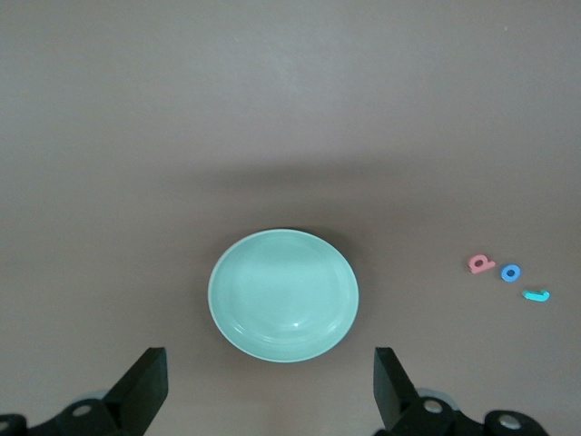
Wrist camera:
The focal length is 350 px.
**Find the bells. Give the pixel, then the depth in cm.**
I don't see the bells anywhere in the frame.

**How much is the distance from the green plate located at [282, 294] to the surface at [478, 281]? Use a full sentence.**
Going straight from the green plate located at [282, 294] to the surface at [478, 281] covers 27.2 centimeters.

